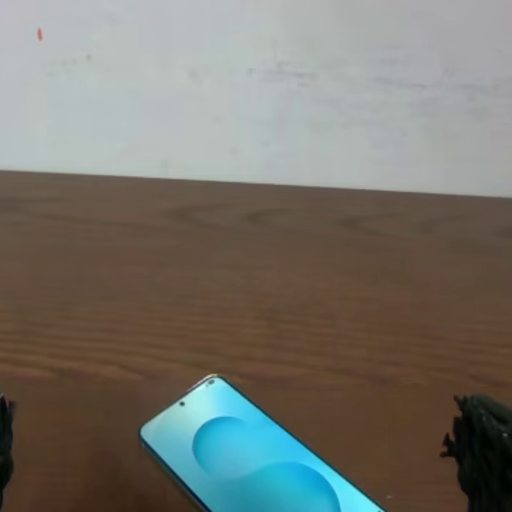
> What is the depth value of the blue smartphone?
10.4 in
